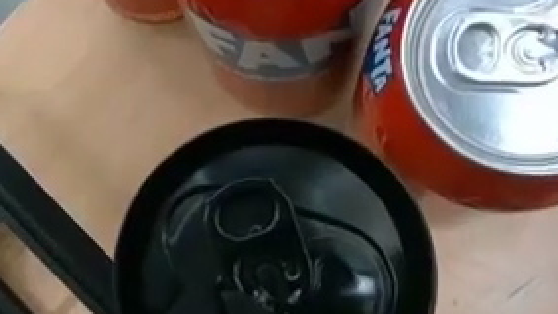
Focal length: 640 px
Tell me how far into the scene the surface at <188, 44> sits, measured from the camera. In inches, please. 10.9 in
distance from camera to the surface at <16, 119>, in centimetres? 27.4 cm
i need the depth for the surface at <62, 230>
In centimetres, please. 26.1 cm
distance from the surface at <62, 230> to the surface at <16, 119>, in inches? 2.2 in
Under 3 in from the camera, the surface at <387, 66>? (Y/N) N
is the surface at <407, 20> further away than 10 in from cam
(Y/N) N
